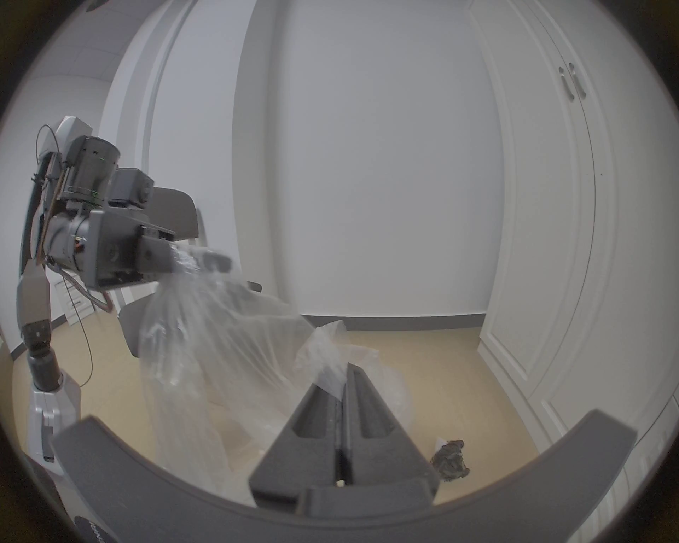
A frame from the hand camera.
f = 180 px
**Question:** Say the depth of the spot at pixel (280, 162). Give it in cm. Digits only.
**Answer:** 78.5

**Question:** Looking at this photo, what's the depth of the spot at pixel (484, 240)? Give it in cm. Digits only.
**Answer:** 78.4

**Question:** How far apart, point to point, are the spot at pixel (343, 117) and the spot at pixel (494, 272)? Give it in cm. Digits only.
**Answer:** 110.8

